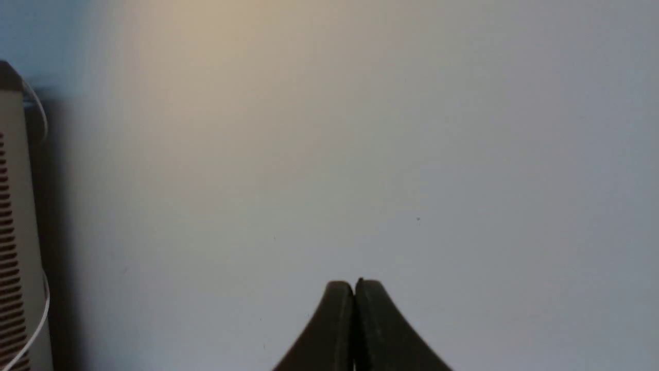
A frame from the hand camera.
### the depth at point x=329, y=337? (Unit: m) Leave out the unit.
0.088

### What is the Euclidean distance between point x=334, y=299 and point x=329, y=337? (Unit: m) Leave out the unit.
0.018

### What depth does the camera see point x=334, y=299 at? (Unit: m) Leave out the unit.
0.106

